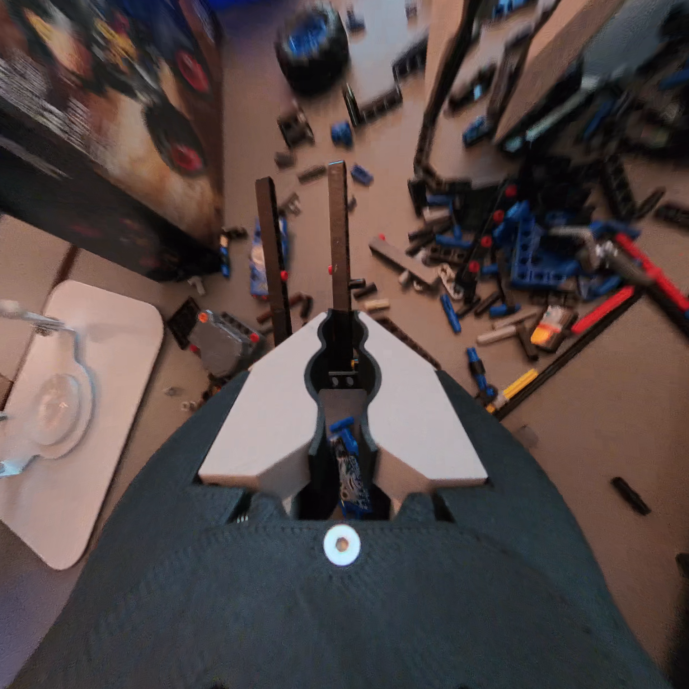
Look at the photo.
Tell me the distance from the viewpoint to the spot at (562, 19).
Answer:
Looks like 92 millimetres.
What's the camera depth reading for the spot at (235, 532)?
Answer:
51 millimetres or so.
Is it the case that the spot at (385, 149) is closer to the camera than the spot at (288, 386)?
Answer:
No
which one closer to camera, the spot at (586, 332) or the spot at (155, 312)?
Answer:
It looks like the spot at (586, 332) is nearer.
In three-dimensional space, how far apart are the spot at (235, 532) and the spot at (155, 312)?
Answer:
They're about 253 millimetres apart.
